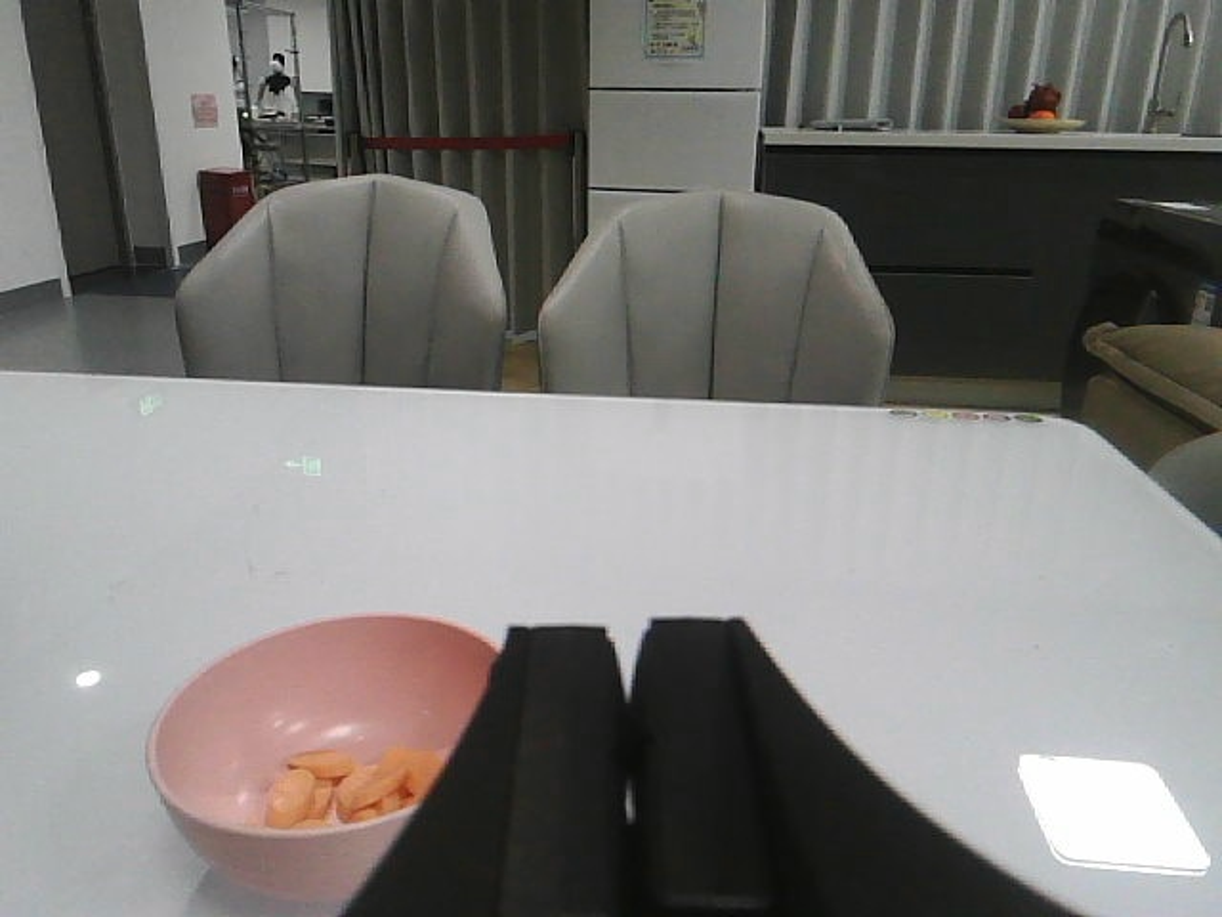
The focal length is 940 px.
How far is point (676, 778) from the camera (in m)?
0.089
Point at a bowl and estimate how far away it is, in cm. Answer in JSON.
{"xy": [363, 686], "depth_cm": 41.4}
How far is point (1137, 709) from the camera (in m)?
0.463
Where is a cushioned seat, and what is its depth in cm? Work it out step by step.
Pixel: (363, 277)
Edges: (191, 272), (500, 285)
Span in the image = √((500 − 191)² + (285 − 272)²) = 309 px
Real span ≈ 43.9 cm
Distance from the camera = focal length × real span ÷ span in the image = 940 × 43.9 ÷ 309 = 133.5 cm
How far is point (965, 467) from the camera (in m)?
0.768
